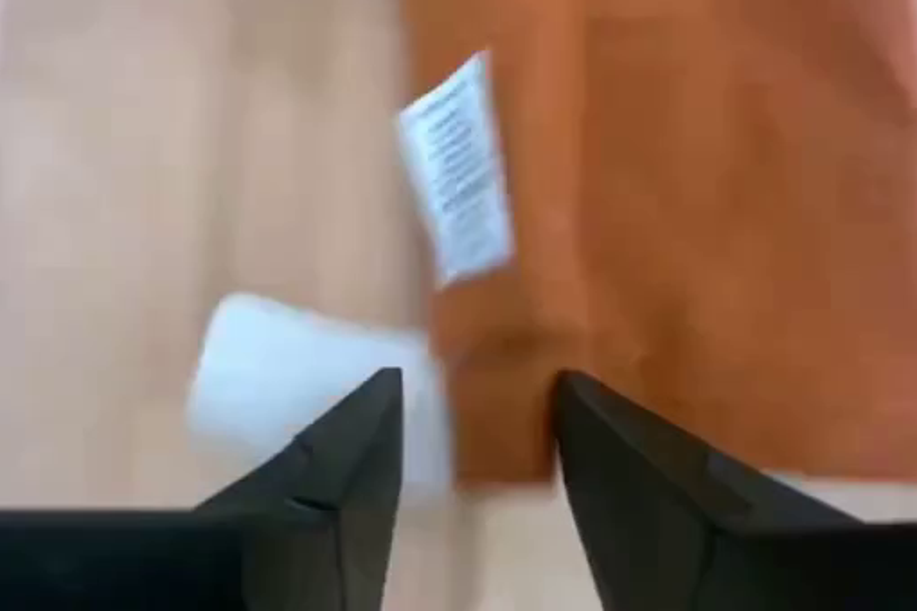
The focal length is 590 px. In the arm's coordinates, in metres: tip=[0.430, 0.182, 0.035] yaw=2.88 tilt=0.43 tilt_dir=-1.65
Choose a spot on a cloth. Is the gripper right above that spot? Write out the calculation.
Cloth: pixel (725, 275)
Going straight down, the gripper lands at: (486, 383)
Error right in the image: about 0.059 m
Error up in the image: about 0.024 m
Image right, in the arm's axes = (cos(yaw), sin(yaw)) = (cos(2.88), sin(2.88)) = (-0.966, 0.259)
Image up, in the arm's axes = (-sin(yaw), cos(yaw)) = (-0.259, -0.966)
Move = error right * image right + error up * image up = 0.059 * (-0.966, 0.259) + 0.024 * (-0.259, -0.966) = (-0.063, -0.008) m
Goal = tip + move = (0.430, 0.182) + (-0.063, -0.008) = (0.367, 0.174) m
Length of the move = sqrt((-0.063)^2 + (-0.008)^2) = 0.064 m
Lined up (within 0.02 m)? 0.064 >= 0.02, so no
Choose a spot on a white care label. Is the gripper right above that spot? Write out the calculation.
White care label: pixel (450, 142)
Going straight down, the gripper lands at: (486, 383)
Error right in the image: about -0.007 m
Error up in the image: about 0.053 m
Image right, in the arm's axes = (cos(yaw), sin(yaw)) = (cos(2.88), sin(2.88)) = (-0.966, 0.259)
Image up, in the arm's axes = (-sin(yaw), cos(yaw)) = (-0.259, -0.966)
Move = error right * image right + error up * image up = -0.007 * (-0.966, 0.259) + 0.053 * (-0.259, -0.966) = (-0.007, -0.053) m
Goal = tip + move = (0.430, 0.182) + (-0.007, -0.053) = (0.423, 0.129) m
Length of the move = sqrt((-0.007)^2 + (-0.053)^2) = 0.053 m
Lined up (within 0.02 m)? 0.053 >= 0.02, so no
